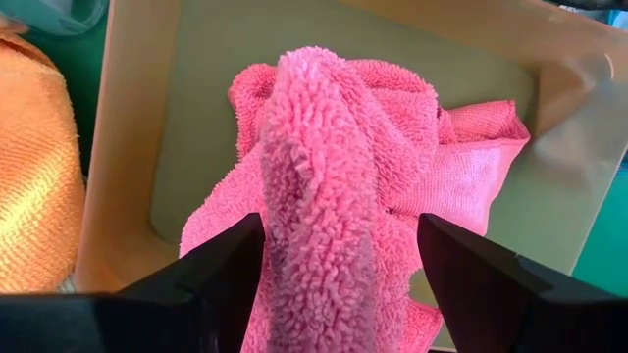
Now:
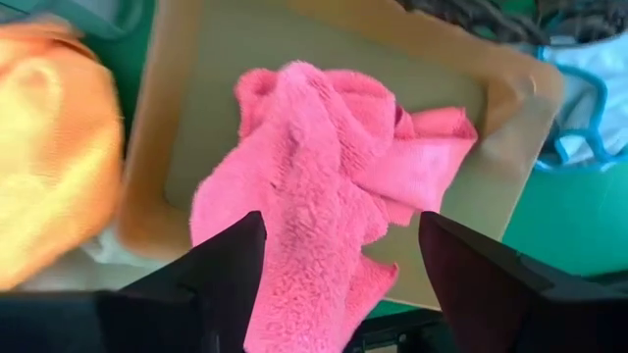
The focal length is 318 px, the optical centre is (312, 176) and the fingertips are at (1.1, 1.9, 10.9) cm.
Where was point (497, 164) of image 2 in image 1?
[559, 170]
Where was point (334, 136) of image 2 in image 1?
[364, 148]
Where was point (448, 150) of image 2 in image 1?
[499, 155]
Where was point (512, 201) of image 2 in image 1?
[587, 219]
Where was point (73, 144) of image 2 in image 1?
[10, 174]
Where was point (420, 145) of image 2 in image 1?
[466, 151]
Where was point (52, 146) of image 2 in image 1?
out of view
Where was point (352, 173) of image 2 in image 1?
[391, 197]
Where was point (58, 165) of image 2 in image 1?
out of view
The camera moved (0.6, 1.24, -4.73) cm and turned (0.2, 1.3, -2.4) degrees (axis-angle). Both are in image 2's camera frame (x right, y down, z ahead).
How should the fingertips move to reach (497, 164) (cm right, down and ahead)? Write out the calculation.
In image 1: (559, 170)
Lens distortion: small
Corrected for the turn = (559, 170) rotated by (-0.2, -1.3, 2.4) degrees = (548, 181)
Disparity in x = 548 - 497 = 51 px
Pixels from centre = 548 - 312 = 236 px
Depth = (focal length · move right - pixels from centre · move ahead) / disparity = (318 · 0.6 - 236 · (-4.73)) / 51 = (190.8 - (-1116.28)) / 51 = 1307.08 / 51 = 25.6 cm
Right of the camera = (x - centre x) · depth / focal length = (497 - 312) · 25.6 / 318 = 14.9 cm
Down from the camera = (y - centre y) · depth / focal length = (164 - 176) · 25.6 / 318 = -1.0 cm
Offset = (right, down, depth) - fingertips = (14.9, -1.0, 25.6) - (1.1, 1.9, 10.9) = (13.8, -2.9, 14.7) cm
Between the fingers? no
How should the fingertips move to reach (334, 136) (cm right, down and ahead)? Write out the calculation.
In image 1: (364, 148)
Lens distortion: small
Corrected for the turn = (364, 148) rotated by (-0.2, -1.3, 2.4) degrees = (358, 151)
Disparity in x = 358 - 334 = 24 px
Pixels from centre = 358 - 312 = 46 px
Depth = (focal length · move right - pixels from centre · move ahead) / disparity = (318 · 0.6 - 46 · (-4.73)) / 24 = (190.8 - (-217.58)) / 24 = 408.38 / 24 = 17.0 cm
Right of the camera = (x - centre x) · depth / focal length = (334 - 312) · 17.0 / 318 = 1.2 cm
Down from the camera = (y - centre y) · depth / focal length = (136 - 176) · 17.0 / 318 = -2.1 cm
Offset = (right, down, depth) - fingertips = (1.2, -2.1, 17.0) - (1.1, 1.9, 10.9) = (0.1, -4.0, 6.1) cm
Between the fingers? no
